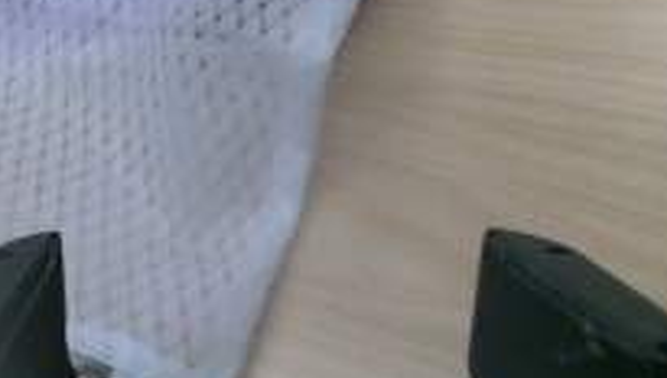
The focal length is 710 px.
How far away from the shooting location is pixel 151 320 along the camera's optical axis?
176 millimetres

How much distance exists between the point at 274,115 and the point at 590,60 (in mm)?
96

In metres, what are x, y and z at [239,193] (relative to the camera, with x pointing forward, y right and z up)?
(0.194, -0.026, -0.001)

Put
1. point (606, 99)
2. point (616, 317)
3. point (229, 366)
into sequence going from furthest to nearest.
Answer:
point (606, 99) > point (229, 366) > point (616, 317)

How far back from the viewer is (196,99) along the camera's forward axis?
0.201m

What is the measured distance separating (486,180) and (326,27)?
61 millimetres

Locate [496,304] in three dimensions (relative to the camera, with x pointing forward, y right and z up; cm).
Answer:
(9.9, 2.1, -1.6)

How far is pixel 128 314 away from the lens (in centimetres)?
17.7

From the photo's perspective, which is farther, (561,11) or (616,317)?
(561,11)

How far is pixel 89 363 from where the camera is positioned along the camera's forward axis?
0.551 feet

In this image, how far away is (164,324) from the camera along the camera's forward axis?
17.6 cm

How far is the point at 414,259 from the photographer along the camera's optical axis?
0.194 meters

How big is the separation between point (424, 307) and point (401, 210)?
1.17 inches

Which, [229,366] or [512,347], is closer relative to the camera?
[512,347]

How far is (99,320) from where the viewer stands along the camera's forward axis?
0.175 metres

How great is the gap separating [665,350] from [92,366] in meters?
0.133

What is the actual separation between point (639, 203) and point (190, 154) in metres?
0.119

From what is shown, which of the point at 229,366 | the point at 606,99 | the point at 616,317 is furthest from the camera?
the point at 606,99

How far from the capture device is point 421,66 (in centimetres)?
23.0

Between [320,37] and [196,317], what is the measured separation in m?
0.083

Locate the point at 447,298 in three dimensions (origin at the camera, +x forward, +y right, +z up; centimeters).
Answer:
(18.7, 2.8, -2.8)

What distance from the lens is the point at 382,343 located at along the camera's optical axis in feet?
0.595

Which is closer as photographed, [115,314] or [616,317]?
[616,317]
